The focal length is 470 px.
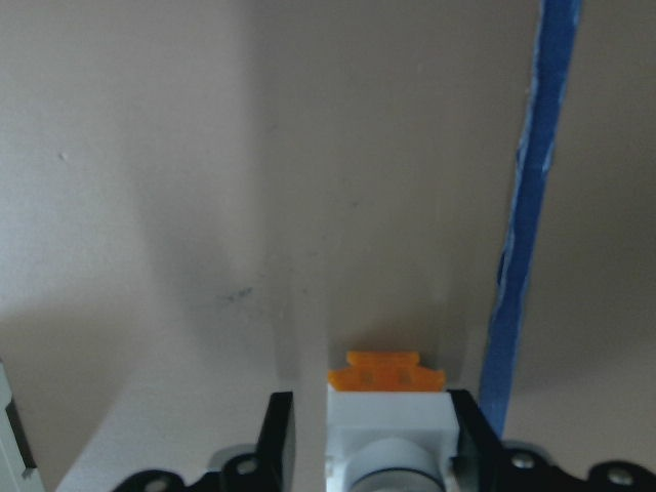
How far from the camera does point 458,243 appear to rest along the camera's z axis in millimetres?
143

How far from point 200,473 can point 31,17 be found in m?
0.16

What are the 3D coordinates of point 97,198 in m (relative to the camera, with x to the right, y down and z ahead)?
(-0.069, -0.013, 0.139)

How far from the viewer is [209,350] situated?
161 mm

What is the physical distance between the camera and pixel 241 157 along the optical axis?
13.3 cm

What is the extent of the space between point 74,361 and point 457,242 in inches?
5.35

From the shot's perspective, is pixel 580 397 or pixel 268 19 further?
pixel 580 397

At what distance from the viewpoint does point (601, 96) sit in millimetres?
124

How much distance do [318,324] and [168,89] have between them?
0.08 meters

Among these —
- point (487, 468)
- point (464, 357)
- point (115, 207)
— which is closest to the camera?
point (487, 468)

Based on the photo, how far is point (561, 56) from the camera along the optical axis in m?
0.12

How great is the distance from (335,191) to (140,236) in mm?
61

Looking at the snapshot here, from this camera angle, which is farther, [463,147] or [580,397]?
[580,397]

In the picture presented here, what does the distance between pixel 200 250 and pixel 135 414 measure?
0.07 m

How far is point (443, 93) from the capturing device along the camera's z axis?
124 millimetres

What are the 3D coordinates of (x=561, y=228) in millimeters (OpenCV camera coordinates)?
(67, -4, 140)

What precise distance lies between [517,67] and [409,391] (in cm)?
9.6

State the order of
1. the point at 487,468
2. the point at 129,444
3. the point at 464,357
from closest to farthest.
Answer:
the point at 487,468
the point at 464,357
the point at 129,444

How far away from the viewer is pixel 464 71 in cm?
12.2

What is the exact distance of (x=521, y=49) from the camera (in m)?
0.12

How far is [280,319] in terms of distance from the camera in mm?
155

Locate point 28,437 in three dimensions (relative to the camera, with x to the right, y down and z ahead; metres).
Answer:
(-0.117, 0.075, 0.181)

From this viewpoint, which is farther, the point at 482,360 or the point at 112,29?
the point at 482,360
